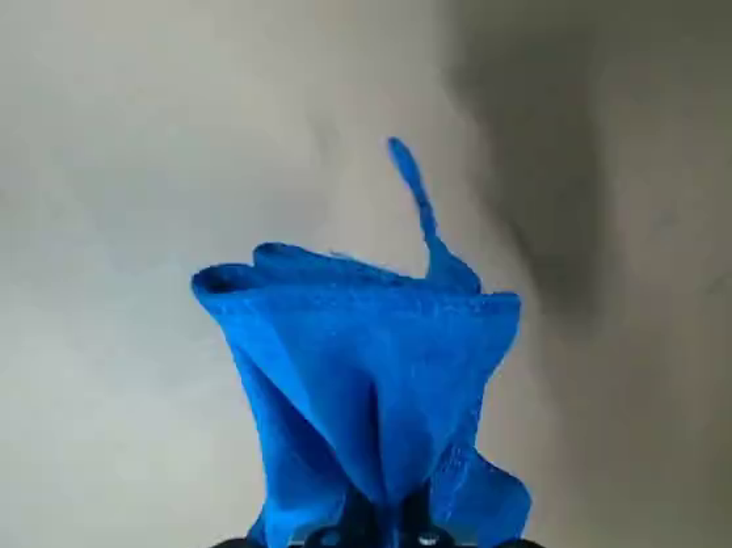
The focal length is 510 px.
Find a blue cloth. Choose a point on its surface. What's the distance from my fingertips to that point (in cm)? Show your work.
Where the fingertips would meet: at (393, 494), depth ≈ 15.6 cm
Blue cloth: at (365, 363), depth ≈ 12.9 cm
Ahead = object depth − fingertip depth = 12.9 − 15.6 = -2.7 cm
Right of the fingertips ≈ -0.6 cm
Down from the fingertips ≈ -4.3 cm
Total distance = √(ahead² + right² + down²) = √((-2.7)² + (-0.6)² + (-4.3)²) = 5.1 cm
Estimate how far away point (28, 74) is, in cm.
24.0
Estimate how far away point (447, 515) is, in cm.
14.9
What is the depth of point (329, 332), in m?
0.126
